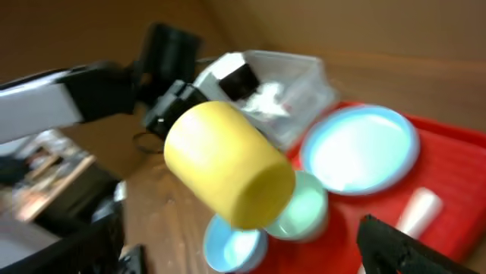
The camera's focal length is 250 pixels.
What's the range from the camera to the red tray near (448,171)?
33.1 centimetres
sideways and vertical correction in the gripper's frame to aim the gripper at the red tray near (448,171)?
right by 28.1 centimetres and down by 11.0 centimetres
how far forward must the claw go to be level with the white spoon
18.0 centimetres
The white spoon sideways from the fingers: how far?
right by 23.6 centimetres
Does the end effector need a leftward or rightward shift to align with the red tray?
right
